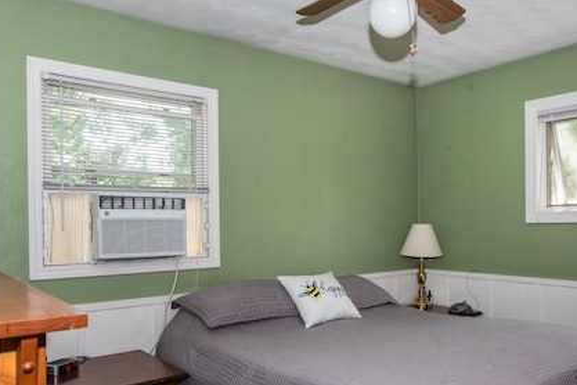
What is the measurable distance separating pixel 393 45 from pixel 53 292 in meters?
2.61

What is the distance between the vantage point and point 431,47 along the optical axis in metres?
3.54

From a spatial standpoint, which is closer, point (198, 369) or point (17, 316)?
point (17, 316)

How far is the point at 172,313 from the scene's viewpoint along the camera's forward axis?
10.5ft

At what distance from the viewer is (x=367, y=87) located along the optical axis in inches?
167

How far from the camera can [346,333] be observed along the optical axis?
8.78 feet

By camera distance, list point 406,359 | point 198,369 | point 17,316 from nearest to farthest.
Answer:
point 17,316 → point 406,359 → point 198,369

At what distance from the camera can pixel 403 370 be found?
6.39ft

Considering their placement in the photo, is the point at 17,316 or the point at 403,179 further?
the point at 403,179

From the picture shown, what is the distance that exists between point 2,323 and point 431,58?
3.53 metres

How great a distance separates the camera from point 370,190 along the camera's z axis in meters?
4.21

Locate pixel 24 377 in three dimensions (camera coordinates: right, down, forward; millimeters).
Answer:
(-419, 296, 848)

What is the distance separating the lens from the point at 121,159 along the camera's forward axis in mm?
3105

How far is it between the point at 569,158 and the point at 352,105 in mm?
1677

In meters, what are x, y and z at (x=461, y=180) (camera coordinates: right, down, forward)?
(1.43, -0.10, 4.14)

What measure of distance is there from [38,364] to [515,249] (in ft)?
11.7

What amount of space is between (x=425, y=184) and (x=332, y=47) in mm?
1539

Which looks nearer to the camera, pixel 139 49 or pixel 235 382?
pixel 235 382

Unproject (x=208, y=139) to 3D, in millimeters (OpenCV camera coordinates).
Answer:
(-507, -338, 3410)

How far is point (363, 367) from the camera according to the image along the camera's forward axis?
2.00 metres

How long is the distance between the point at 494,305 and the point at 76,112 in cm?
316

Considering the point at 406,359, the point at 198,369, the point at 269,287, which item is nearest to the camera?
the point at 406,359

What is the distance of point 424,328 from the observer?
107 inches
